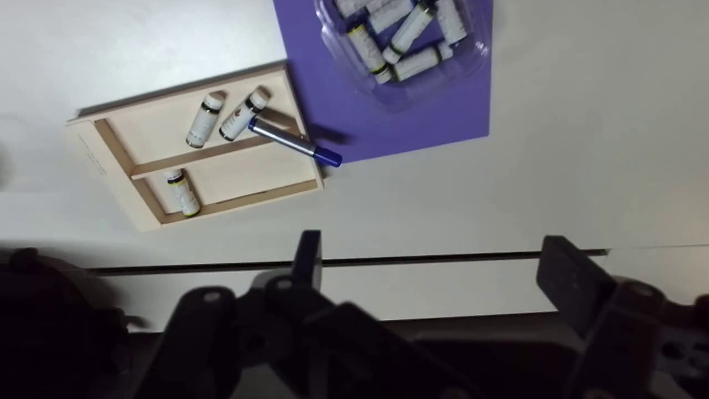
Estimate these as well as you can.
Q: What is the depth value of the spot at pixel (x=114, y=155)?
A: 53.9 centimetres
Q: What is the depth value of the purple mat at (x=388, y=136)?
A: 58.3 centimetres
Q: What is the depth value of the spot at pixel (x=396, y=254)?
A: 72.2 centimetres
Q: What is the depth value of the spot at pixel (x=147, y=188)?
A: 58.7 centimetres
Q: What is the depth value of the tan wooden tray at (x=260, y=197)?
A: 60.5 centimetres
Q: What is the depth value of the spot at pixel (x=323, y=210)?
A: 65.1 centimetres
